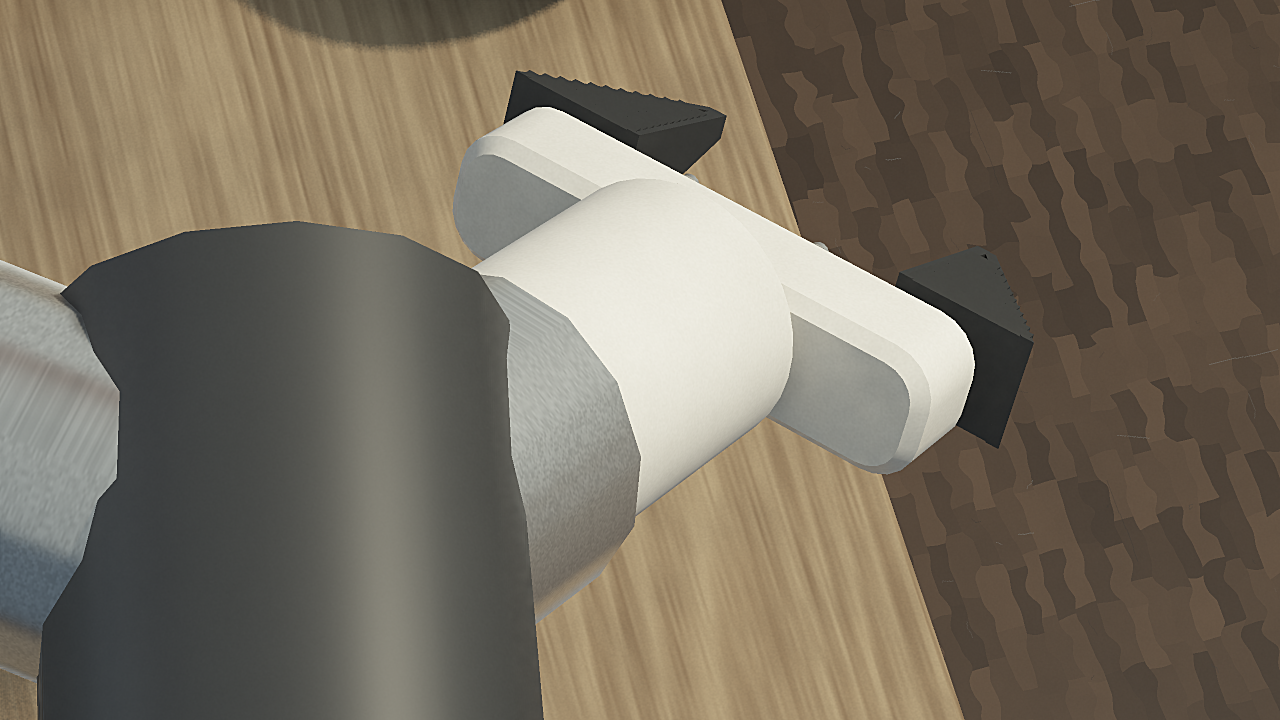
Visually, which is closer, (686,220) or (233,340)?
(233,340)

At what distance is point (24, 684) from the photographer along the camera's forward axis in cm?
109.8

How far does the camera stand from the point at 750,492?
1.121m

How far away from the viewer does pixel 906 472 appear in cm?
179.5

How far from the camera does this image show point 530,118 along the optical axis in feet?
2.793

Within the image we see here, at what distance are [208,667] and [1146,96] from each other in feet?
4.196

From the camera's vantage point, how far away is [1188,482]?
1.789 metres

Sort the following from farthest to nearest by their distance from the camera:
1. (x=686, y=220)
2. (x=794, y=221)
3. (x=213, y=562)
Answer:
(x=794, y=221), (x=686, y=220), (x=213, y=562)

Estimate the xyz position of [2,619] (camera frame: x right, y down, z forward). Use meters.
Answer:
(-0.115, 0.047, 0.700)

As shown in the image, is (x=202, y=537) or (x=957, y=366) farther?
(x=957, y=366)

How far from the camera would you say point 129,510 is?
0.685 metres

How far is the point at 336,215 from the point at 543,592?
0.445 metres

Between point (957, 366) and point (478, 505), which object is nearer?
point (478, 505)

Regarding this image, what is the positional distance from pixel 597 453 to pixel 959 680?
1019 mm

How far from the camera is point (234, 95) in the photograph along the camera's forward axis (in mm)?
1190

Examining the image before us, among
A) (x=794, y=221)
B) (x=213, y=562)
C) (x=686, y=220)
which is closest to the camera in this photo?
(x=213, y=562)

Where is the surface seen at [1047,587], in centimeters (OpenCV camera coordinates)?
(18.6, 10.4, 176.5)

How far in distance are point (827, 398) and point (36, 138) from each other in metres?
0.437

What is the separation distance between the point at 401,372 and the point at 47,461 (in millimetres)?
65

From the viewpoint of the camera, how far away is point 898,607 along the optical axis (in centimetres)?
110.3

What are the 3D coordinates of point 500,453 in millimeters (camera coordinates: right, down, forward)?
(-26, 17, 715)

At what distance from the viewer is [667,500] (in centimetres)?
112.1

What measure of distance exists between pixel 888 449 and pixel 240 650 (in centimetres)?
19.4
